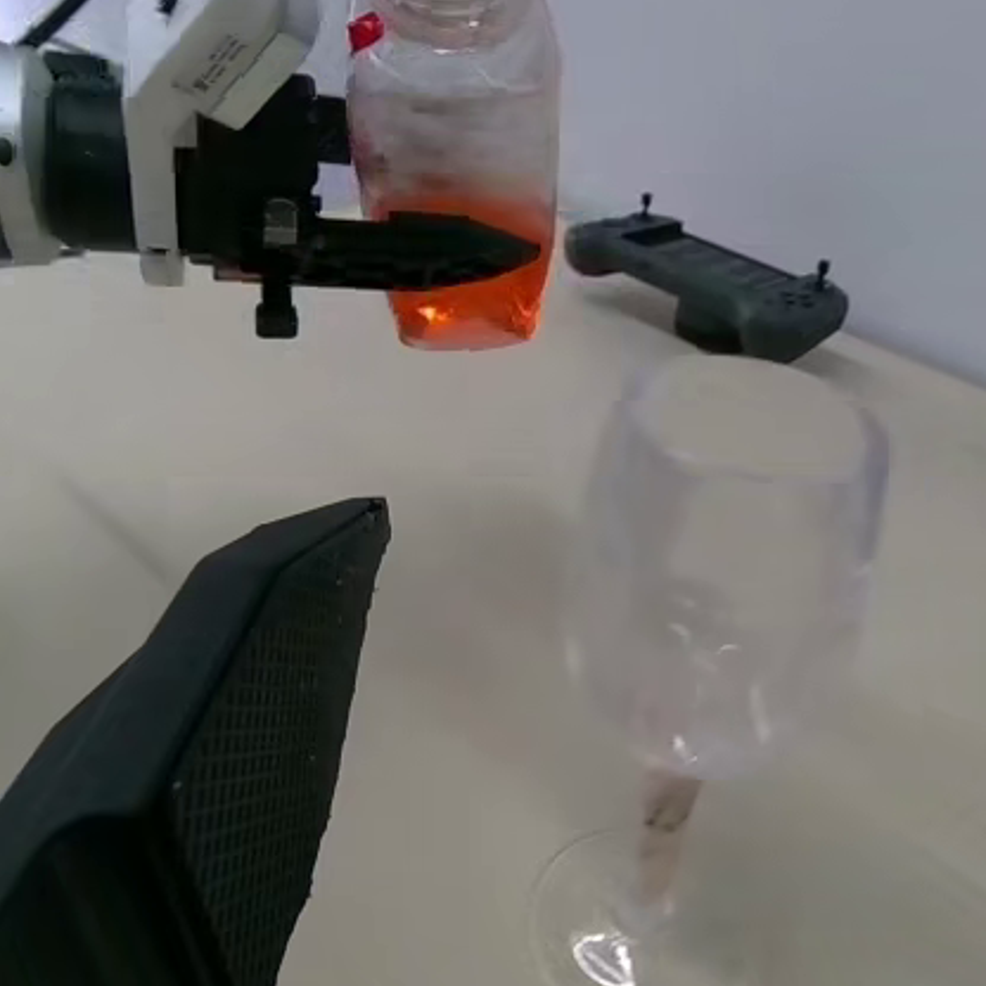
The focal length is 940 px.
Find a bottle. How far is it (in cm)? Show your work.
Pixel: (456, 117)
Edges: (349, 122), (558, 122)
Span in the image = 558 - 349 = 209 px
Actual span ≈ 6.4 cm
Distance from the camera = focal length * actual span / span in the image = 940 * 6.4 / 209 = 28.8 cm
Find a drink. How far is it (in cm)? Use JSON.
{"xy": [465, 297], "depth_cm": 31.5}
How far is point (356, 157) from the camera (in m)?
0.29
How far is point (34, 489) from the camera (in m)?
0.42
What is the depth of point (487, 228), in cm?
30.0
